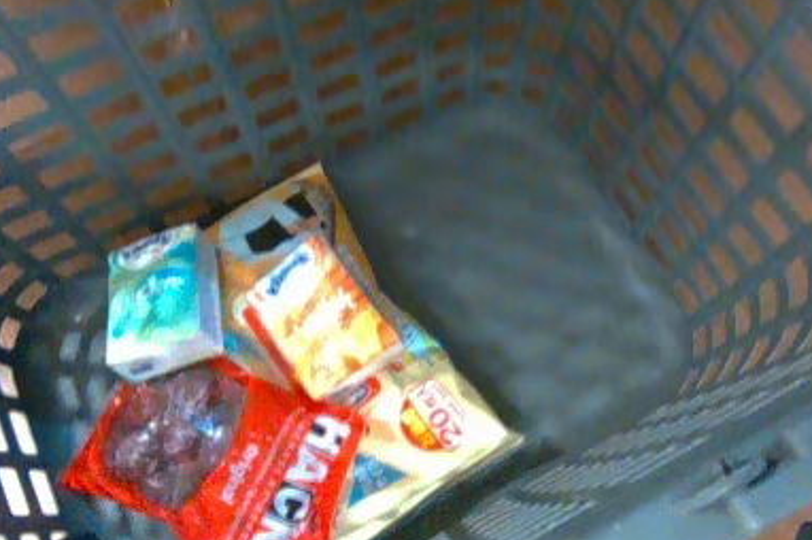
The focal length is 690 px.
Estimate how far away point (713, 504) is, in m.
0.141
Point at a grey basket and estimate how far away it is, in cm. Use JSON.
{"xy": [723, 162], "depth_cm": 32.3}
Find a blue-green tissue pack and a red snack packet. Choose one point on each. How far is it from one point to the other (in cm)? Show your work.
Blue-green tissue pack: at (162, 268), depth ≈ 35.2 cm
Red snack packet: at (251, 521), depth ≈ 33.1 cm
Difference across the image ≈ 13.4 cm
Depth difference = 35.2 − 33.1 = 2.1 cm
Distance = √(difference across the image² + depth difference²) = √(13.4² + 2.1²) = 13.6 cm
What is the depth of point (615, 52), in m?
0.360
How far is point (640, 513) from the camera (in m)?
0.144
